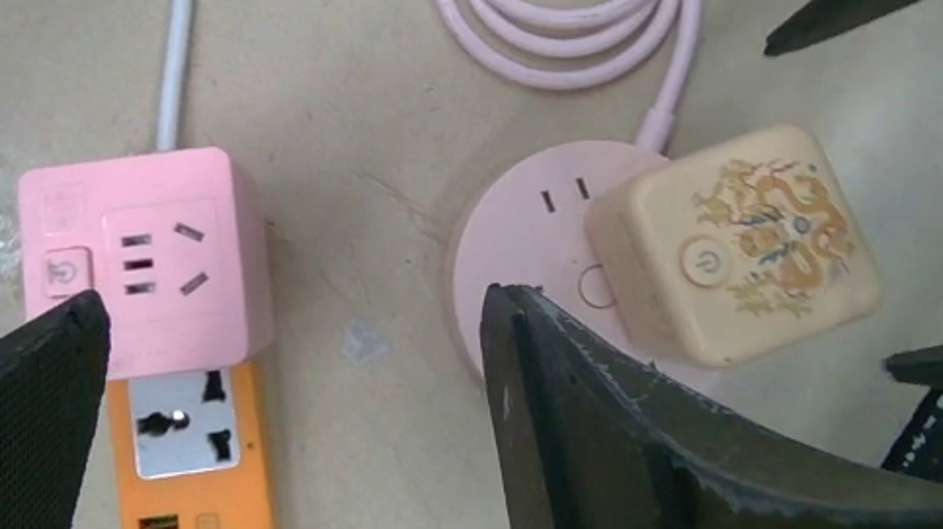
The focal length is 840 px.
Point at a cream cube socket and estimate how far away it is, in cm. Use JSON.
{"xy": [727, 237], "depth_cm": 22.5}
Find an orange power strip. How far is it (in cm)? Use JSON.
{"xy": [198, 520], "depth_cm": 27.0}
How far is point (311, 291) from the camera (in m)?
0.311
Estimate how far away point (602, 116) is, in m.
0.319
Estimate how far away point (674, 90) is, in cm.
30.7
